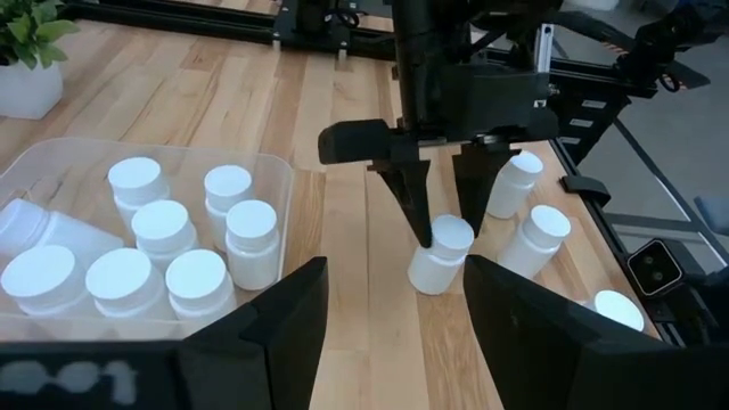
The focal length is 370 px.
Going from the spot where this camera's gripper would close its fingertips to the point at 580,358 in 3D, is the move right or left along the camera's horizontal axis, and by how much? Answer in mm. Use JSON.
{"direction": "right", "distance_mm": 23}

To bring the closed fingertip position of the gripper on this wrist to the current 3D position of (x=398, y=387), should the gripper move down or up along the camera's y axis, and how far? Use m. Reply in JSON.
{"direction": "down", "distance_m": 0.114}

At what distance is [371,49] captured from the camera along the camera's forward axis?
2.035 feet

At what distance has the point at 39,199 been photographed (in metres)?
0.335

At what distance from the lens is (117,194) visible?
0.889ft

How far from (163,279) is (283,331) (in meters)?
0.209

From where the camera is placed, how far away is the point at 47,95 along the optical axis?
1.323 ft

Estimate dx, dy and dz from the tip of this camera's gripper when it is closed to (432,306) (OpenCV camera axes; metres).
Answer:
(0.047, 0.067, 0.214)

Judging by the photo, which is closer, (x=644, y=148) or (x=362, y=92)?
(x=362, y=92)

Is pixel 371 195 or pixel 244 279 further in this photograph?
pixel 371 195

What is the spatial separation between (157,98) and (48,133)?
120mm

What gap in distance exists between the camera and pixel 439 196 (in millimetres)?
423

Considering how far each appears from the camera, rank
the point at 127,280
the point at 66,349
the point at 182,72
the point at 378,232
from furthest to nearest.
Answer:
the point at 182,72 > the point at 378,232 > the point at 127,280 > the point at 66,349

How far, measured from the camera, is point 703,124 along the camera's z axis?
8.496ft

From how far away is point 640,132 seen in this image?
2.374m

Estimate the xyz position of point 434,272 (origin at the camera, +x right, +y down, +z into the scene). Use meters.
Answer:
(0.056, 0.053, 0.306)

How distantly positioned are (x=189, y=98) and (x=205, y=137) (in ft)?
0.277

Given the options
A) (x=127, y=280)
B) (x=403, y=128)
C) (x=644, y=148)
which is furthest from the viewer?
(x=644, y=148)

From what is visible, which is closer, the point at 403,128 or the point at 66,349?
the point at 66,349

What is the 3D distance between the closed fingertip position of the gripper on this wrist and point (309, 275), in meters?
0.031

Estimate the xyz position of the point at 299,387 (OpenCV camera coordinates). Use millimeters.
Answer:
(-14, 38, 77)

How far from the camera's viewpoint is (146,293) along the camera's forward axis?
222 mm

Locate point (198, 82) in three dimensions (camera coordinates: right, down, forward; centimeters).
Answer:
(-23.0, -17.2, 50.1)

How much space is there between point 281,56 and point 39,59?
1.010 ft

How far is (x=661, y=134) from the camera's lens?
2.394 m

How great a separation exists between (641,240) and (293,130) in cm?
184.5

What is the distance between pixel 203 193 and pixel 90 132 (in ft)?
0.609
